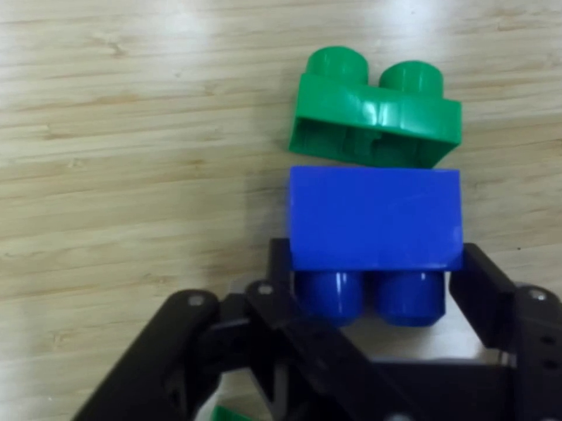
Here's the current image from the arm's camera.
The depth of the small blue block @ (376, 219) is 14.8 cm.
The estimated depth of the loose green brick @ (379, 111) from the camera is 15.5 cm.
Measured from the camera, the point at (109, 206) is 17.6 cm away.
